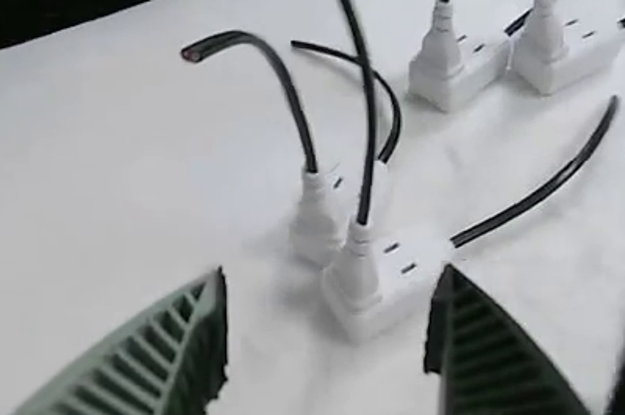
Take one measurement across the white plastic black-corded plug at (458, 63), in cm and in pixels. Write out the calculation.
Actual size ≈ 3.6 cm
Edge pixels: (422, 43), (492, 82)
Size in pixels = √((492 − 422)² + (82 − 43)²) = 80 px
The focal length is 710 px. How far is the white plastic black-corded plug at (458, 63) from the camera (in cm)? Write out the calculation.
Depth = focal length × actual size / size in pixels = 710 × 3.6 / 80 = 31.9 cm
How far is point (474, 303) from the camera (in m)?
0.121
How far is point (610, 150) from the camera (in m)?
0.289
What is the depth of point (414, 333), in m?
0.256
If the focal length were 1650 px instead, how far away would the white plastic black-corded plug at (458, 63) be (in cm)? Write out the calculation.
Depth = focal length × actual size / size in pixels = 1650 × 3.6 / 80 = 74.2 cm
